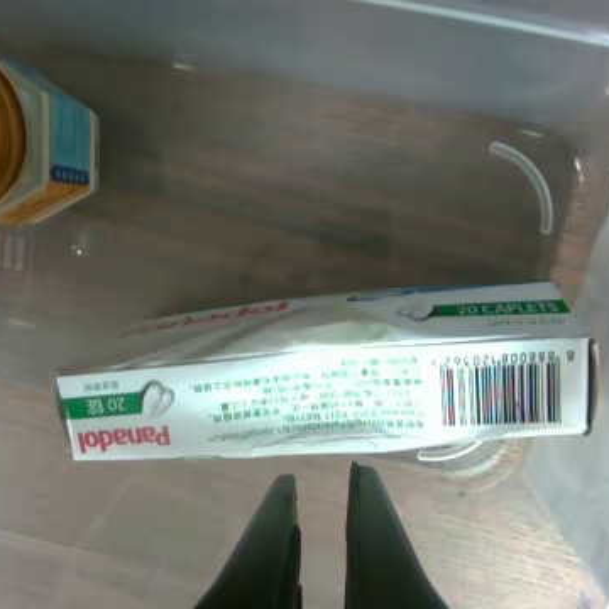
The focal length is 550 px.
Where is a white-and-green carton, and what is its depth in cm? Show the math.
Location: (405, 369)
Edges: (59, 400), (593, 352)
Size in the image = √((593 - 59)² + (400 - 352)²) = 536 px
Real size ≈ 12.2 cm
Distance from the camera = focal length × real size / size in the image = 550 × 12.2 / 536 = 12.5 cm
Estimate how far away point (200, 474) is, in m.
0.19
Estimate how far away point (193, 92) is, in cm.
17.0
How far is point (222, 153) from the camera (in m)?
0.17
